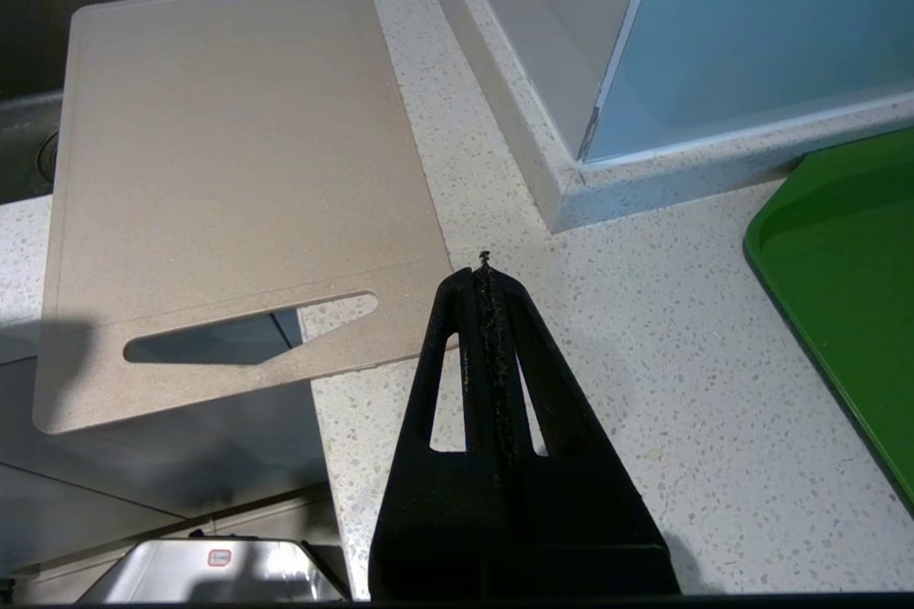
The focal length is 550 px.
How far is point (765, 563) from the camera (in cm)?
24.8
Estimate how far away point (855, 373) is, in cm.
28.8
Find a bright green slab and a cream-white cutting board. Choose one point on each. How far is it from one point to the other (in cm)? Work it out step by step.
Bright green slab: pixel (882, 296), depth ≈ 31.7 cm
Cream-white cutting board: pixel (222, 168), depth ≈ 36.5 cm
Offset in the image plane ≈ 41.4 cm
Depth offset = 36.5 - 31.7 = 4.8 cm
Total distance = sqrt(offset in the image plane^2 + depth offset^2) = sqrt(41.4^2 + 4.8^2) = 41.7 cm
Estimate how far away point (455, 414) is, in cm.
29.3
